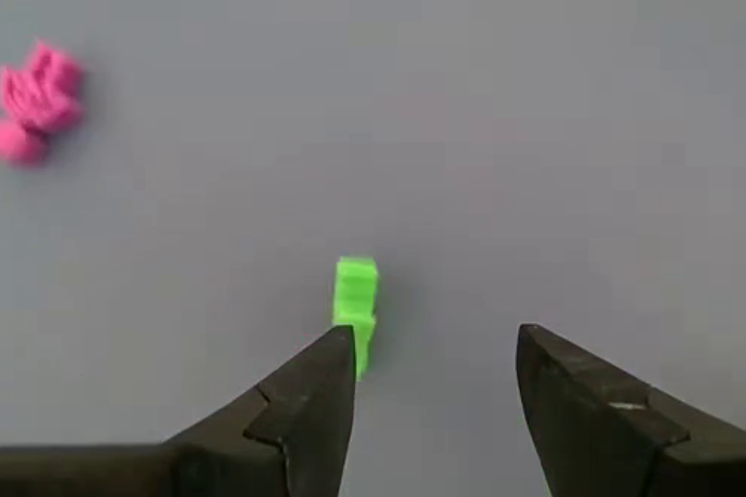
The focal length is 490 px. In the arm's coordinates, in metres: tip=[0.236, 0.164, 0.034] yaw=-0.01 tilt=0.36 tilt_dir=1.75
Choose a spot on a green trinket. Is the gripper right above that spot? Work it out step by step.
Green trinket: at (354, 291)
Going straight down, the gripper lands at: (440, 330)
Offset right in the picture: about -0.023 m
Offset up in the picture: about 0.013 m
Picture right, in the arm's axes = (cos(yaw), sin(yaw)) = (cos(-0.01), sin(-0.01)) = (1.000, -0.010)
Picture up, in the arm's axes = (-sin(yaw), cos(yaw)) = (0.010, 1.000)
Move = offset right * picture right + offset up * picture up = -0.023 * (1.000, -0.010) + 0.013 * (0.010, 1.000) = (-0.023, 0.013) m
Goal = tip + move = (0.236, 0.164) + (-0.023, 0.013) = (0.213, 0.177) m
Length of the move = sqrt((-0.023)^2 + 0.013^2) = 0.026 m
Lined up (within 0.02 m)? 0.026 >= 0.02, so no
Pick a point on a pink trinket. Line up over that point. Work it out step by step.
Pink trinket: at (32, 102)
Going straight down, the gripper lands at: (440, 330)
Offset right in the picture: about -0.113 m
Offset up in the picture: about 0.065 m
Picture right, in the arm's axes = (cos(yaw), sin(yaw)) = (cos(-0.01), sin(-0.01)) = (1.000, -0.010)
Picture up, in the arm's axes = (-sin(yaw), cos(yaw)) = (0.010, 1.000)
Move = offset right * picture right + offset up * picture up = -0.113 * (1.000, -0.010) + 0.065 * (0.010, 1.000) = (-0.112, 0.066) m
Goal = tip + move = (0.236, 0.164) + (-0.112, 0.066) = (0.124, 0.230) m
Length of the move = sqrt((-0.112)^2 + 0.066^2) = 0.130 m
Lined up already (within 0.02 m)? 0.130 >= 0.02, so no
